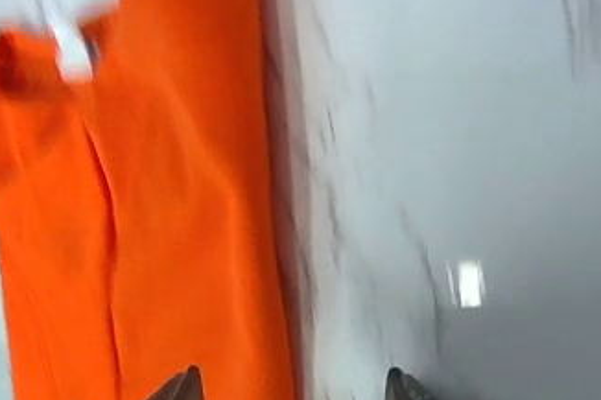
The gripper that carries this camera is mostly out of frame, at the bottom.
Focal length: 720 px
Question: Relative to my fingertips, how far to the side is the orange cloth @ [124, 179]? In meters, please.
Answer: 0.050 left

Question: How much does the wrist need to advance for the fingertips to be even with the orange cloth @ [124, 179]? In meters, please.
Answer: 0.082

